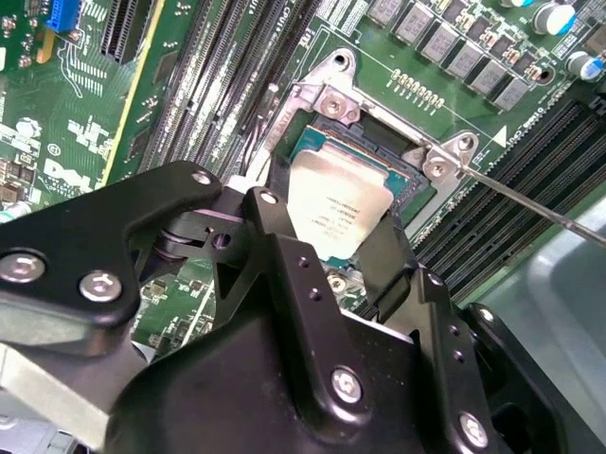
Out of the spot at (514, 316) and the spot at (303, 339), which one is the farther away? spot at (514, 316)
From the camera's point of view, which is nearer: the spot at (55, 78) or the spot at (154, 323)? spot at (55, 78)
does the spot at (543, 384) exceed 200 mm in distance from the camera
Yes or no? No
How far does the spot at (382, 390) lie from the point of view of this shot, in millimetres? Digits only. 74
